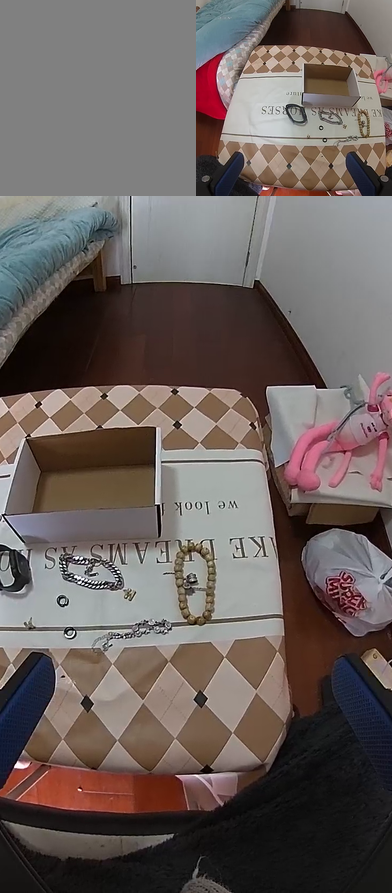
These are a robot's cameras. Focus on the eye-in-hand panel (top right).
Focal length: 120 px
- Does the spot at pixel (x=283, y=37) fall at a range of less than 200 cm from the camera?
- yes
- If I'm looking through this camera, how far away is the diamond-pattern cloth seen at (x=273, y=156), in cm?
- 32.0 cm
- How long would a straight line from the spot at pixel (x=283, y=37) to the spot at pixel (x=197, y=82) be, in cm?
- 117.5 cm
- Less than 310 cm between the lens and the spot at pixel (x=339, y=34)?
- yes
- Based on this photo, what's the distance between the spot at pixel (x=339, y=34) and the diamond-pattern cloth seen at (x=273, y=156), in cm?
- 165.2 cm
